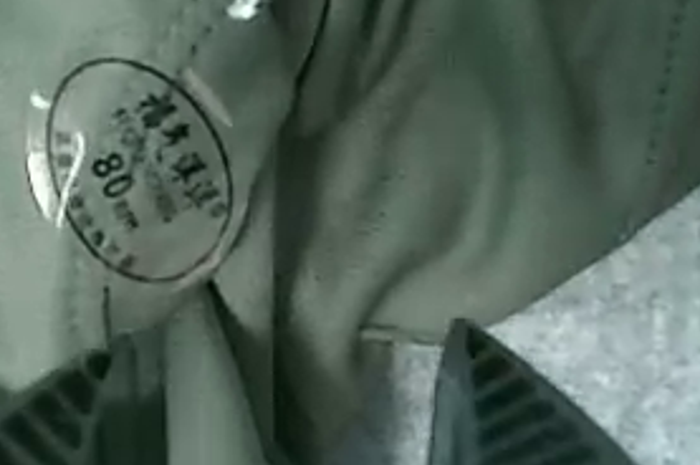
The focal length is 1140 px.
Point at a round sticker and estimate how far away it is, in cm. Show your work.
Pixel: (140, 173)
Endpoints: (56, 94), (218, 246)
Span in pixels = √((218 - 56)² + (246 - 94)²) = 222 px
True span ≈ 3.0 cm
Depth = focal length · true span / span in pixels = 1140 · 3.0 / 222 = 15.4 cm
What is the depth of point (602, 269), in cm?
18.6
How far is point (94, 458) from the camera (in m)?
0.11
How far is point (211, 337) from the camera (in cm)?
16.5
